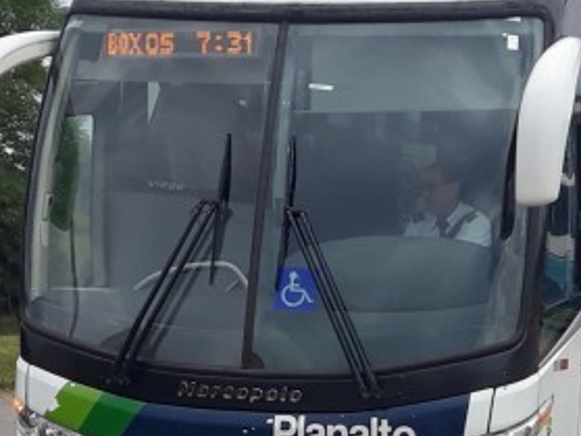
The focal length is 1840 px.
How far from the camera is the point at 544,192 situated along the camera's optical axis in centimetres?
750

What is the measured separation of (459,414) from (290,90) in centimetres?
166

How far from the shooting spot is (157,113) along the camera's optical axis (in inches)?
332

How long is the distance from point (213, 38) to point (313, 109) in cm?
61

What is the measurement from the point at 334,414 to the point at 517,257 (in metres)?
1.07

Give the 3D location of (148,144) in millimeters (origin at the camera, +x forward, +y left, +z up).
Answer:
(8407, 636, 327)

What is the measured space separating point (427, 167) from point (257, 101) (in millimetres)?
824

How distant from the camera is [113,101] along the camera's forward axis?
856 centimetres

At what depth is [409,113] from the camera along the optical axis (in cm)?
819

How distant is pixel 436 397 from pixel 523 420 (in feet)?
1.40

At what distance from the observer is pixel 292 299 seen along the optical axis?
25.9ft

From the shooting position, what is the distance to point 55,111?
28.6 feet

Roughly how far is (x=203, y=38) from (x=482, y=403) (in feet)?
7.05

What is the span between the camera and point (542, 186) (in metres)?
7.51

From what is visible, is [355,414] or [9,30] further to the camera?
[9,30]

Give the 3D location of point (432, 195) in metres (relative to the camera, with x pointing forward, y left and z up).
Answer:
(8.06, -0.62, 0.10)

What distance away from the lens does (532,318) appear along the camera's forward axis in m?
7.93

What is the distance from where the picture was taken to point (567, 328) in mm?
8460

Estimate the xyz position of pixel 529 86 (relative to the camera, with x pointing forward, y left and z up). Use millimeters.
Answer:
(7622, -992, 545)

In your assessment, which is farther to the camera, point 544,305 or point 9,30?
point 9,30

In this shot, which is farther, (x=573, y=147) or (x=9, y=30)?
(x=9, y=30)
